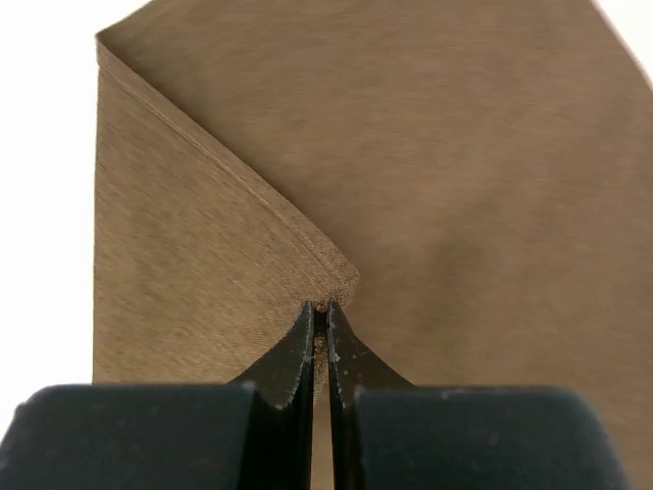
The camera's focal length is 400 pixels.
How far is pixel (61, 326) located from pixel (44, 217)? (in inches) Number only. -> 2.4
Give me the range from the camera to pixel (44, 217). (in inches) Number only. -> 8.6
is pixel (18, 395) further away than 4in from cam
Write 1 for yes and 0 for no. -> 1
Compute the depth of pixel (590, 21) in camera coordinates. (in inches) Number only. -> 8.8
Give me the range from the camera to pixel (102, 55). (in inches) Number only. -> 8.2
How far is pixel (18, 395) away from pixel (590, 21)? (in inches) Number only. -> 15.2
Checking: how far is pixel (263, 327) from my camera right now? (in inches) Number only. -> 8.5
